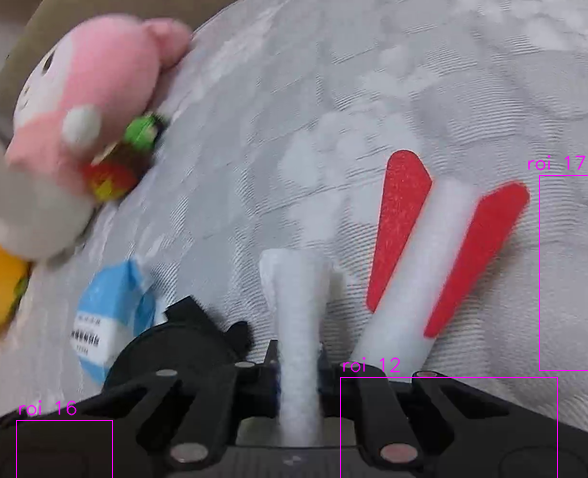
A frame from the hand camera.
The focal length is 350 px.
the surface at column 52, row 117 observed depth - 381mm
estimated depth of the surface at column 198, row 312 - 209mm
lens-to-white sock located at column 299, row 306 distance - 128mm
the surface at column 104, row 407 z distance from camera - 66mm
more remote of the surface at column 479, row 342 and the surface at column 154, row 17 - the surface at column 154, row 17
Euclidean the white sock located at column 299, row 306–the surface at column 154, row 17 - 768mm
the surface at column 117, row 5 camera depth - 584mm
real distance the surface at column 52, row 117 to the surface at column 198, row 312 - 381mm
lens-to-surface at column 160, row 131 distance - 416mm
